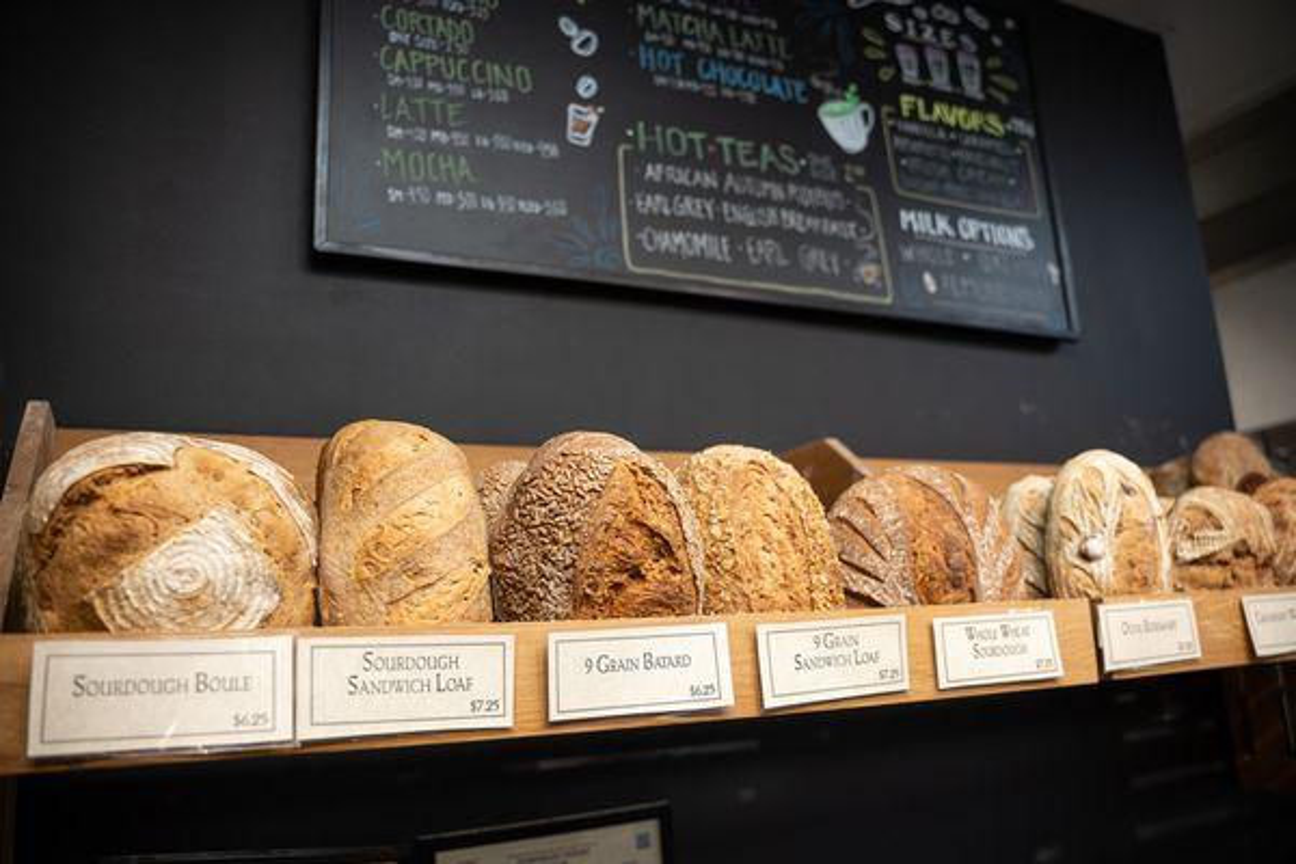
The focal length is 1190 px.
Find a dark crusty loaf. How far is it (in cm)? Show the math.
Position in the image: (597, 536)
Edges: (497, 530), (700, 543)
Size in pixels = √((700 - 497)² + (543 - 530)²) = 203 px
Physical size ≈ 17.1 cm
Distance from the camera = focal length × physical size / size in pixels = 1190 × 17.1 / 203 = 100.2 cm
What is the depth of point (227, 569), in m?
0.855
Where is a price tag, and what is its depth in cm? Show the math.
Position in the image: (158, 694)
Edges: (29, 703), (290, 687)
Size in pixels = √((290 - 29)² + (703 - 687)²) = 261 px
Physical size ≈ 16.9 cm
Distance from the camera = focal length × physical size / size in pixels = 1190 × 16.9 / 261 = 77.1 cm
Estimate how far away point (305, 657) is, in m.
0.817
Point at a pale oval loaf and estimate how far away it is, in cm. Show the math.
Position in the image: (165, 541)
Edges: (20, 541), (314, 541)
Size in pixels = 314 - 20 = 294 px
Physical size ≈ 21.1 cm
Distance from the camera = focal length × physical size / size in pixels = 1190 × 21.1 / 294 = 85.4 cm
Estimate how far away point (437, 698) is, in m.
0.853
